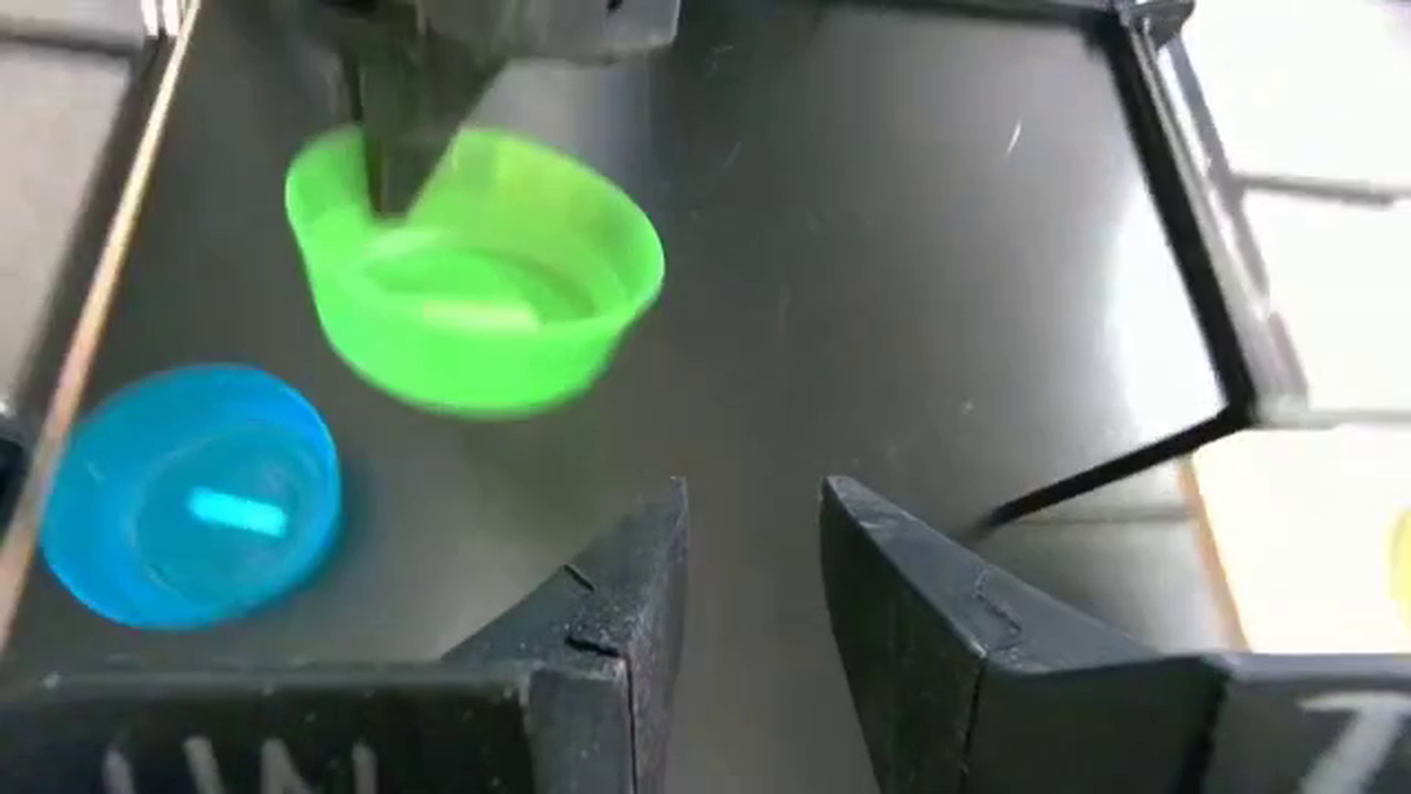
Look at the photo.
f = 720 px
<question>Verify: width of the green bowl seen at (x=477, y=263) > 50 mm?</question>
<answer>yep</answer>
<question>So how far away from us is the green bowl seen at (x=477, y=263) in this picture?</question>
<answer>~0.276 m</answer>
